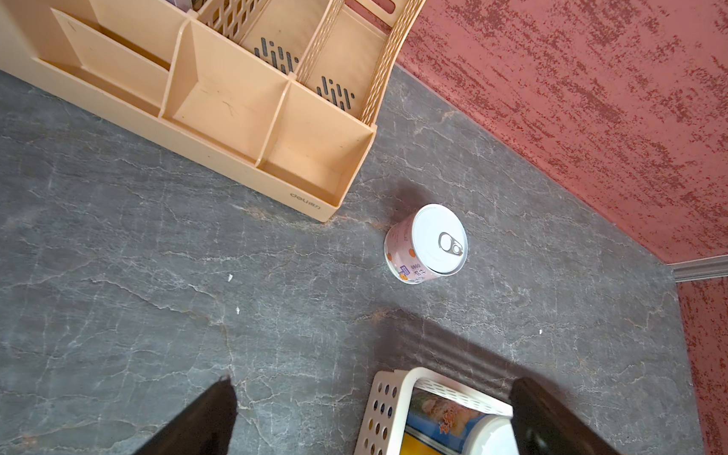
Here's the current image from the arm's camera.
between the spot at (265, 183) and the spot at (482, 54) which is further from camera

The spot at (482, 54)

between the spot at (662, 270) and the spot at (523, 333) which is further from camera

The spot at (662, 270)

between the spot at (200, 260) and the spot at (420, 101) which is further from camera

The spot at (420, 101)

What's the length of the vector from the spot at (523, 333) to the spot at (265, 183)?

39.2 cm

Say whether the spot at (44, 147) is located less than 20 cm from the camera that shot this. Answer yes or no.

No

